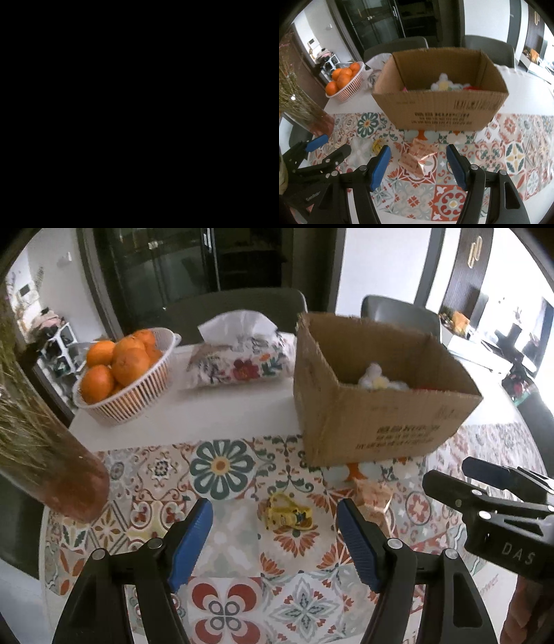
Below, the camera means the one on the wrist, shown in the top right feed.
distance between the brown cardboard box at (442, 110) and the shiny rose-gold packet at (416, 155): 11 cm
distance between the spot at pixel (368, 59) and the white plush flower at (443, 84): 48 cm
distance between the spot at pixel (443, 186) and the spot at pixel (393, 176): 12 cm
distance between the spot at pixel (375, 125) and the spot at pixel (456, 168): 29 cm
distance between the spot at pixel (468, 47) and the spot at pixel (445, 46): 109 cm
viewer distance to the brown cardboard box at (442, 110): 18 cm
